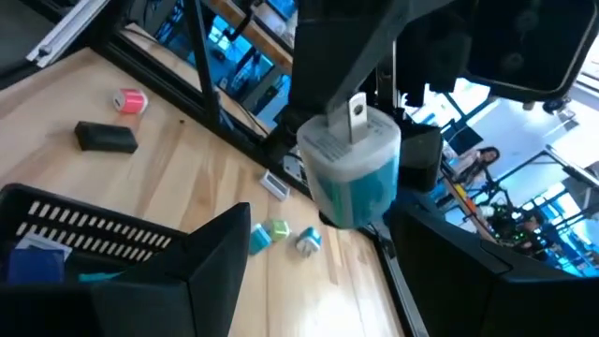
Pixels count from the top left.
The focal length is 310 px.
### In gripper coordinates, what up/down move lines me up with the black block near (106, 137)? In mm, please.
40 mm down.

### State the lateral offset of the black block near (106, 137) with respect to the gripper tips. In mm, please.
242 mm to the left.

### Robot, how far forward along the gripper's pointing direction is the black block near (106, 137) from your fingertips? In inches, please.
10.1 in.

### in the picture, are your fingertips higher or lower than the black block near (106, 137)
Lower.

